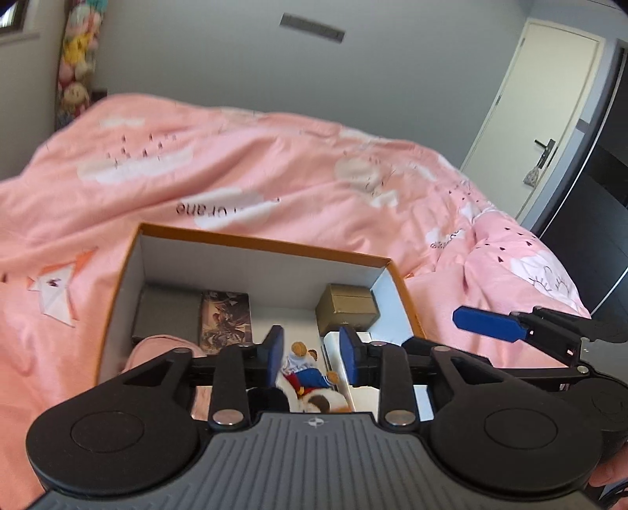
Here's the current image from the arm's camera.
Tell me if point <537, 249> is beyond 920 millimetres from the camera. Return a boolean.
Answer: false
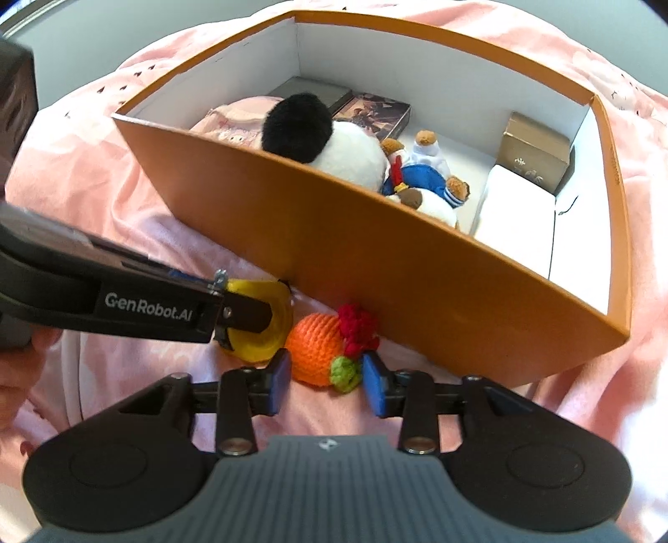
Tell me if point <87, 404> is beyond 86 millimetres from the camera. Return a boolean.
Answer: true
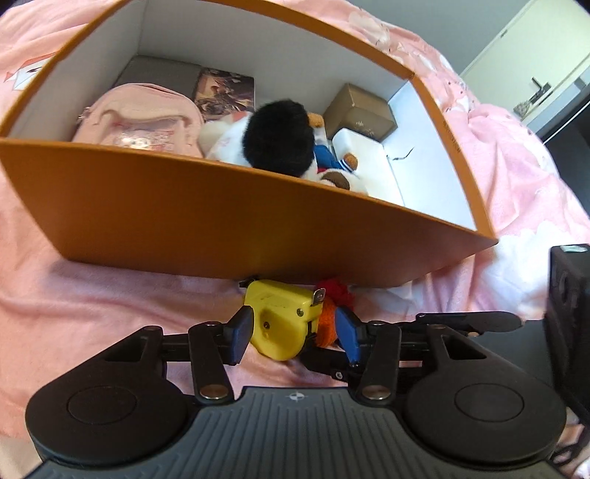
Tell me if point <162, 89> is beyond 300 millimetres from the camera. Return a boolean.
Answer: false
